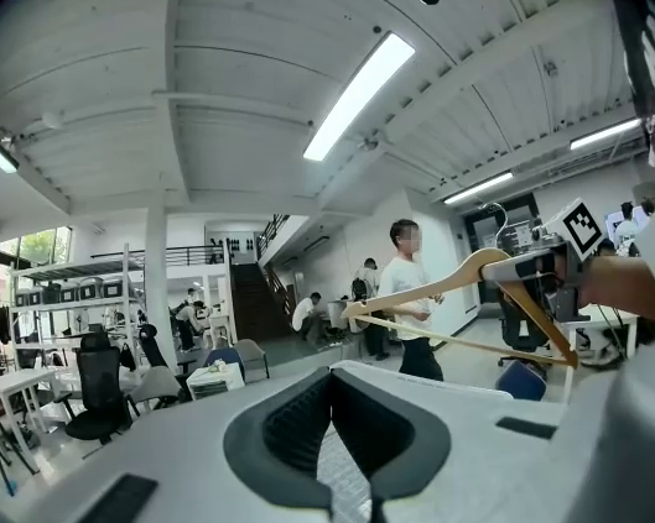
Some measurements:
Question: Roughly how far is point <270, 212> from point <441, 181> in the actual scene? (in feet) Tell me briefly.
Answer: I'd say 9.7 feet.

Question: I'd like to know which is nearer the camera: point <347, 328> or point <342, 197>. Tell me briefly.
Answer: Point <342, 197> sits closer.

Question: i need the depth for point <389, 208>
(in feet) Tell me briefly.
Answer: About 11.0 feet.

